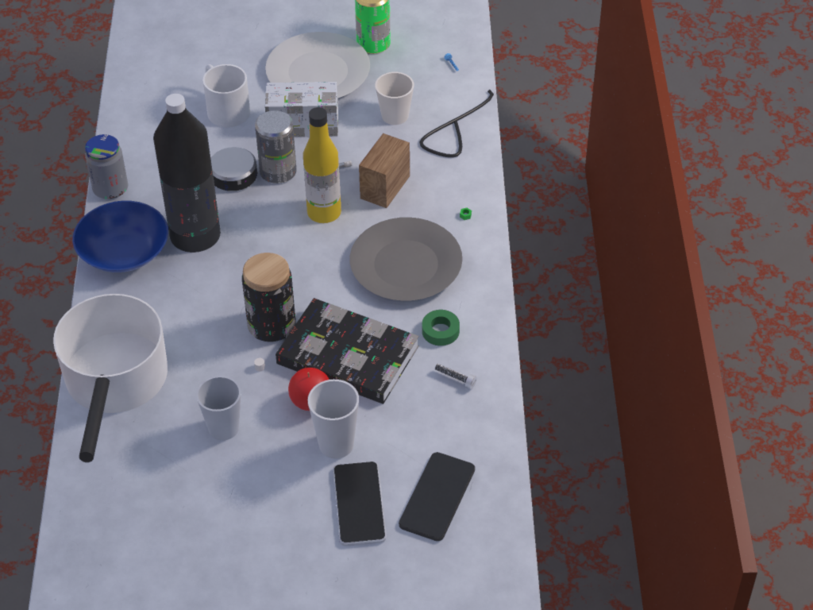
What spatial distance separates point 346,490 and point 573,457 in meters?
1.068

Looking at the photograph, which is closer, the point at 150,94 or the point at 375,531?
the point at 375,531

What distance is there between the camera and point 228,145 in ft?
9.981

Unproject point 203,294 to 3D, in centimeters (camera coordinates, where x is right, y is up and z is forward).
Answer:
(-34.0, 1.8, 280.9)

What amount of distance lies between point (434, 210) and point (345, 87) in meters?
0.347

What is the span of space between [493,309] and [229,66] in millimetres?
704

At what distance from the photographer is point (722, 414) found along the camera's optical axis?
2.495m

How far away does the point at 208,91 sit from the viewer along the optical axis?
3.024 meters

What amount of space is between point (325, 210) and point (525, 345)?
94.7 cm

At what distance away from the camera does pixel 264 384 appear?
8.800ft

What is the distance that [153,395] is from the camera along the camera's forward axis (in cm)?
266.7

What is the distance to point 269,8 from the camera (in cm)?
329.5

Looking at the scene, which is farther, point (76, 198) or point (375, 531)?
point (76, 198)

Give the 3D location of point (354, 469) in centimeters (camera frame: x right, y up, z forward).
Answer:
(-8.0, -25.2, 256.3)

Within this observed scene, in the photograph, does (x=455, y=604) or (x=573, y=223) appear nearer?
(x=455, y=604)

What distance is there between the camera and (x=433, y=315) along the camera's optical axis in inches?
108.24

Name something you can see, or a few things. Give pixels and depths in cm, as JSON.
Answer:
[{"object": "plate", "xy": [406, 258], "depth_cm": 285.3}, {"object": "block", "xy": [384, 170], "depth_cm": 288.0}]

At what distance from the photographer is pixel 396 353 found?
2.690m
